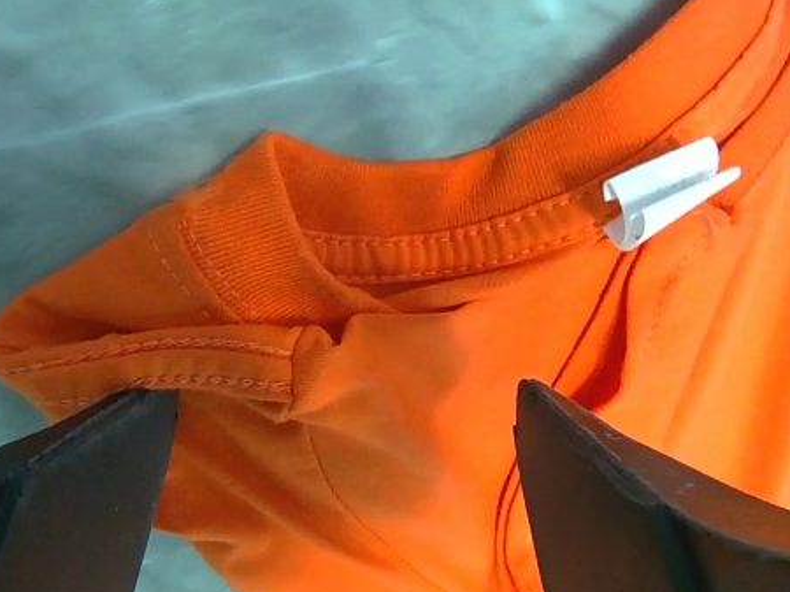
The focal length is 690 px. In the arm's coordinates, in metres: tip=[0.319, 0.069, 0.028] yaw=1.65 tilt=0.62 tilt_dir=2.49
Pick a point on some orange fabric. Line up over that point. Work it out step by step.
Orange fabric: pixel (348, 315)
Where the gripper would land: (338, 389)
Error right in the picture ≈ 0.006 m
Error up in the picture ≈ 0.013 m
Picture right, in the arm's axes = (cos(yaw), sin(yaw)) = (cos(1.65), sin(1.65)) = (-0.079, 0.997)
Picture up, in the arm's axes = (-sin(yaw), cos(yaw)) = (-0.997, -0.079)
Move = error right · picture right + error up · picture up = 0.006 · (-0.079, 0.997) + 0.013 · (-0.997, -0.079) = (-0.013, 0.005) m
Goal = tip + move = (0.319, 0.069) + (-0.013, 0.005) = (0.306, 0.074) m
Distance to move = √((-0.013)² + 0.005²) = 0.014 m
Lined up already (within 0.02 m)? 0.014 < 0.02, so yes
